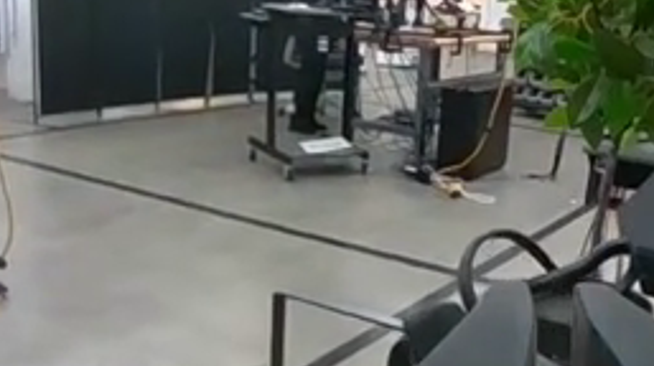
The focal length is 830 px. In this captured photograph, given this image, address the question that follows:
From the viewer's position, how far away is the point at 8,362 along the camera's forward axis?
2.53 meters

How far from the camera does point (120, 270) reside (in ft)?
10.16

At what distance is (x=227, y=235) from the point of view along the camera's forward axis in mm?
3376

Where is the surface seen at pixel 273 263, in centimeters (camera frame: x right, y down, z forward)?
(-18.2, 29.4, 312.3)

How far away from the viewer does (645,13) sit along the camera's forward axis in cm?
57.5

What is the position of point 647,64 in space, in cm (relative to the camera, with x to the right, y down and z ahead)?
(23.3, -8.7, 57.1)

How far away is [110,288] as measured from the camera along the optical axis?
296.3 cm

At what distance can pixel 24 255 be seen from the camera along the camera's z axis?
10.642ft

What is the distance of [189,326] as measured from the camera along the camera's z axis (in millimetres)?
2682

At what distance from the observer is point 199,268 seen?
309.6cm

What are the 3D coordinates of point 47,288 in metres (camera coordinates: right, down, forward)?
(-0.918, 0.354, 2.981)

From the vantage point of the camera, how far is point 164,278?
3037 mm
